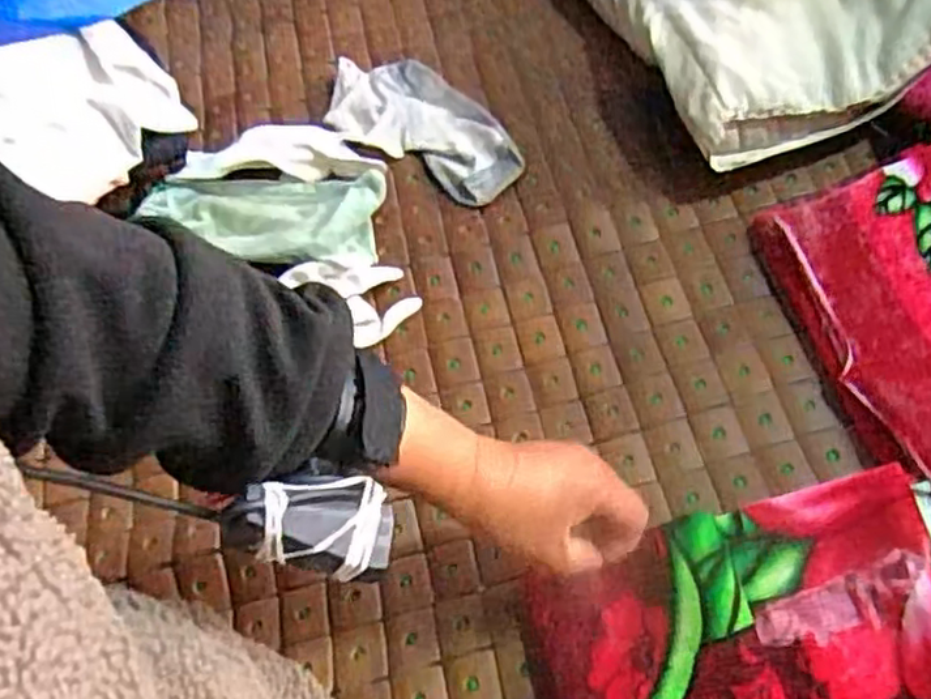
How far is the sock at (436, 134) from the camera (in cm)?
72.3
